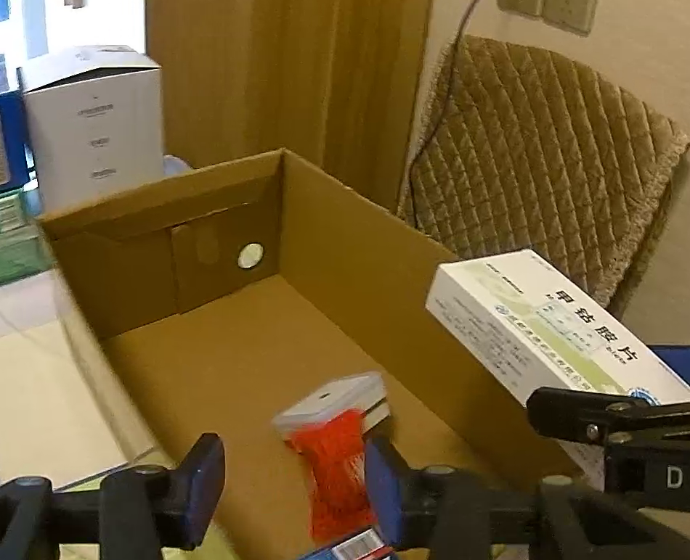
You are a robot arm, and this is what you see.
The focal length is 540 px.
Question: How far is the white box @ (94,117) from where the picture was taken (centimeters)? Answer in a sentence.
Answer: Along the camera's viewing axis, the white box @ (94,117) is 44.7 cm out.

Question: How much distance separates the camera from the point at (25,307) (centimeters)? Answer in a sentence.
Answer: The point at (25,307) appears at a camera distance of 43.4 cm.

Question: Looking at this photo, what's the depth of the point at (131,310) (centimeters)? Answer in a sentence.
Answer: As far as I can tell, the point at (131,310) is 41.7 cm from the camera.

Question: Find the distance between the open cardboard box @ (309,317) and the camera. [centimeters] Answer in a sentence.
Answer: Relative to the camera, the open cardboard box @ (309,317) sits at a depth of 47.0 cm.

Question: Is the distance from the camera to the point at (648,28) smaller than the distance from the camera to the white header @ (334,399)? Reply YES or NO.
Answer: NO.

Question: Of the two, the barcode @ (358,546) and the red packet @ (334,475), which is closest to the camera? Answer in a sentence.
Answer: From the camera's viewpoint, the closer of the barcode @ (358,546) and the red packet @ (334,475) is the barcode.

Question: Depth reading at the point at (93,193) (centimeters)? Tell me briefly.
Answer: The point at (93,193) is at a depth of 48.7 cm.

